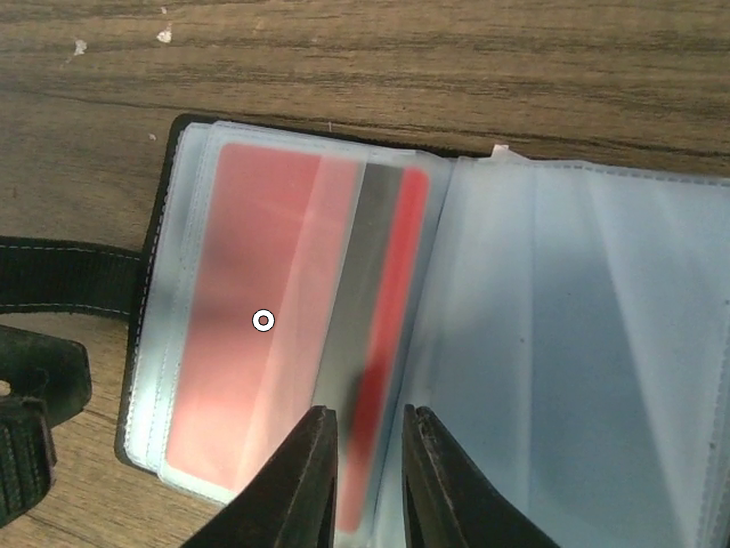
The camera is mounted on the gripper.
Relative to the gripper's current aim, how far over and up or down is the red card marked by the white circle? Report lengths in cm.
2.7 cm left, then 1.4 cm up.
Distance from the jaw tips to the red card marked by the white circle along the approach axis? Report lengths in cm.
2.4 cm.
